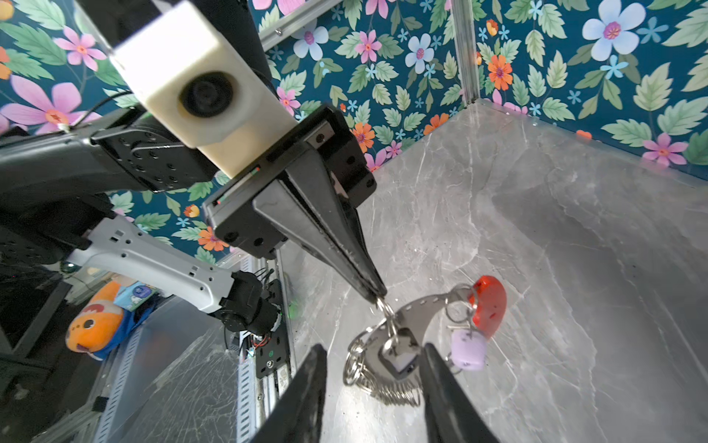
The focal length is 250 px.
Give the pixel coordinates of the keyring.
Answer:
(421, 307)

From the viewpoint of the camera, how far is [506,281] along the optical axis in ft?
1.34

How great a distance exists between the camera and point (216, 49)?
0.08 metres

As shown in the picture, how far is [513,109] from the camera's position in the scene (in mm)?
677

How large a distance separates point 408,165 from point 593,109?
0.40 metres

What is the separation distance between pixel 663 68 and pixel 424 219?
431 millimetres

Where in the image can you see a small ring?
[386, 311]

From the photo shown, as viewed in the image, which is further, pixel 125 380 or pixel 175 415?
pixel 125 380

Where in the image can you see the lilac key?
(467, 350)

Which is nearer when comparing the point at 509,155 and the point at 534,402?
the point at 534,402

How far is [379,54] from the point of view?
645mm

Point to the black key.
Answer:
(399,361)

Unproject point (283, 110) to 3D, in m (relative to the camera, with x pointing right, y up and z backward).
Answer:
(-0.049, 0.054, -0.139)

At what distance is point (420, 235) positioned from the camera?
0.53 m

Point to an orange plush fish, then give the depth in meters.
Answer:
(91, 326), 0.652 meters

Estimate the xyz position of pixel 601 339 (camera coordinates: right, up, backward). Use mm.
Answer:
(299, -154, -321)

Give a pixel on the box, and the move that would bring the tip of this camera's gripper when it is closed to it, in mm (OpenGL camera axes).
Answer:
(134, 297), offset (-679, -175, -614)

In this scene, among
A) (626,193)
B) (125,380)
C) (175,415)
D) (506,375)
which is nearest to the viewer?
(506,375)

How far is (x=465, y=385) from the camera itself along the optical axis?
35.0cm

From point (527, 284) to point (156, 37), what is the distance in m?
0.47

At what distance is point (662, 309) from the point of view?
1.028ft

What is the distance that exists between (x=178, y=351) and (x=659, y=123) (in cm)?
107.7

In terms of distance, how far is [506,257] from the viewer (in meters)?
0.43
